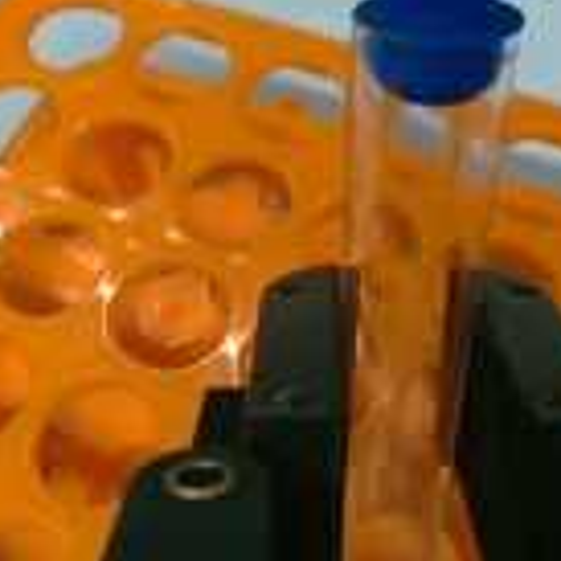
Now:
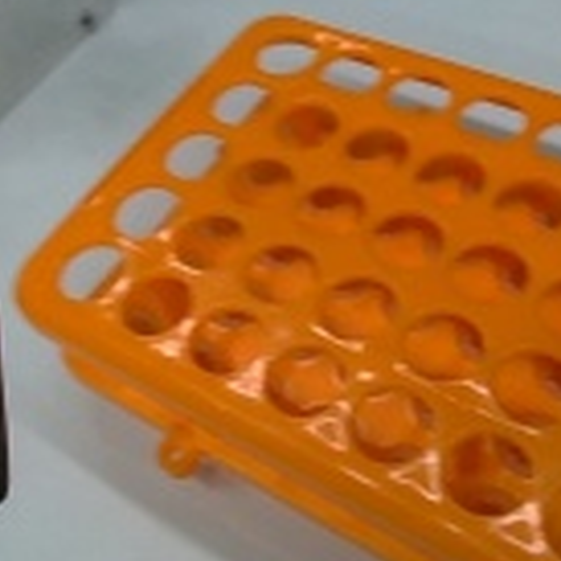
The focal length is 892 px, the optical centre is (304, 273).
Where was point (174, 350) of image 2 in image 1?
out of view
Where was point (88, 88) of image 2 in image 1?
out of view
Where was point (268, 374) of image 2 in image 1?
out of view
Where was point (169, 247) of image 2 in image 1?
out of view
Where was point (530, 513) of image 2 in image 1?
out of view
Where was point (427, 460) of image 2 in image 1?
out of view
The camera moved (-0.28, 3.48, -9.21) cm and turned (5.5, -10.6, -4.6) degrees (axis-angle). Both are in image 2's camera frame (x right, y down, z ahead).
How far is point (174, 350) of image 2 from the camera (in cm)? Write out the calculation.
Match in image 1: out of view, so can't triangulate
Depth ≈ 20.9 cm
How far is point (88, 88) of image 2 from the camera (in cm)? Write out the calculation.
Match in image 1: out of view, so can't triangulate
Depth ≈ 34.8 cm
